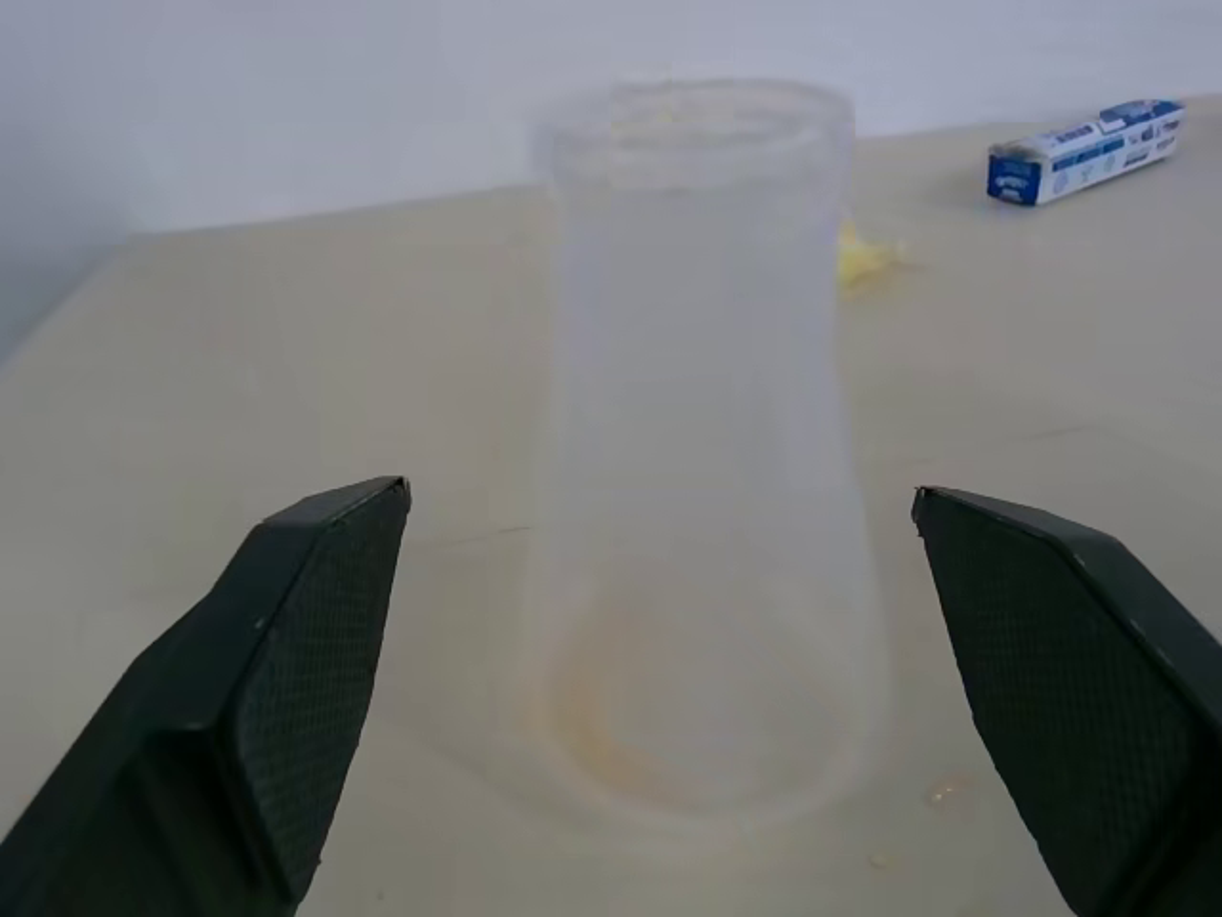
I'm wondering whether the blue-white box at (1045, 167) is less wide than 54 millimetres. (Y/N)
Y.
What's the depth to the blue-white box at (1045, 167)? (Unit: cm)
Looks like 45.1 centimetres.
